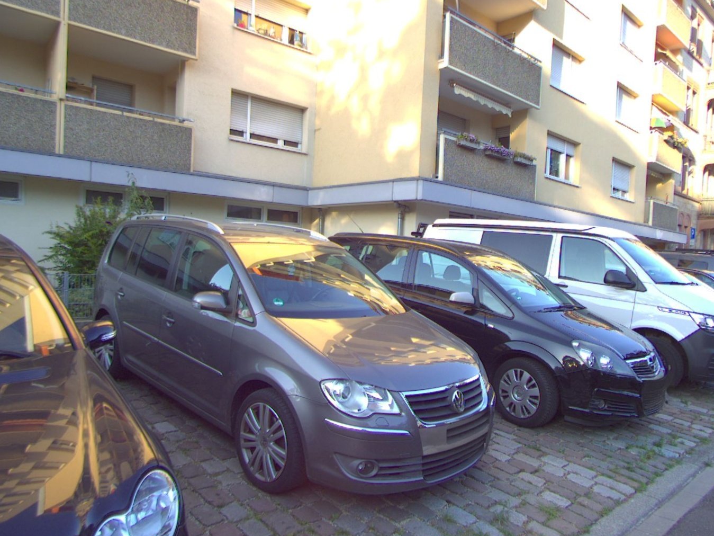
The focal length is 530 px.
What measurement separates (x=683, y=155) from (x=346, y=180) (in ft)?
59.9

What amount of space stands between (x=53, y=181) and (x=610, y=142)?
59.8 feet

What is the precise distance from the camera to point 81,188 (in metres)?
11.3

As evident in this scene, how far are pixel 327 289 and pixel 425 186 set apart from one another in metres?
7.58

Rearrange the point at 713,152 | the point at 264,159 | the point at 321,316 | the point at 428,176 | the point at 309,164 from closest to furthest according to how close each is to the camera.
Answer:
1. the point at 321,316
2. the point at 428,176
3. the point at 264,159
4. the point at 309,164
5. the point at 713,152

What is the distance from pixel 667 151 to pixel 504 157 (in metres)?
12.9

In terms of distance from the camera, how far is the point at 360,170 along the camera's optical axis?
542 inches

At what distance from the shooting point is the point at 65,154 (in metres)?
10.3

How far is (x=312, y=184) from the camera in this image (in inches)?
595

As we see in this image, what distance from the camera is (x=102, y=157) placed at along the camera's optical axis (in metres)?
11.1

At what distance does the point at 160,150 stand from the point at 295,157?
3.96m

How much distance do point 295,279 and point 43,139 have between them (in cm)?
818

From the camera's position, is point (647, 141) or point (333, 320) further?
point (647, 141)

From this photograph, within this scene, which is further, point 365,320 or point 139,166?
point 139,166

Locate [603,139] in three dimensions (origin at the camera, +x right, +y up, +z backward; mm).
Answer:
(8766, 4405, -19246)

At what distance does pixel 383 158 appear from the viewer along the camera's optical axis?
1317cm

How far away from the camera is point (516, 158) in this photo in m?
14.5

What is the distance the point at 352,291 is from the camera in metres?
4.41

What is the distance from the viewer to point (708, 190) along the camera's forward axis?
29.7 metres

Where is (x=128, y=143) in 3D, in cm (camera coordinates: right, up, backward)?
(-508, 265, -1144)

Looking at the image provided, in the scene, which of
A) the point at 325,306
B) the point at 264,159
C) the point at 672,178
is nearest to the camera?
the point at 325,306

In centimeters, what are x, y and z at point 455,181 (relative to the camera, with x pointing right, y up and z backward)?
(222, 188, -1204)
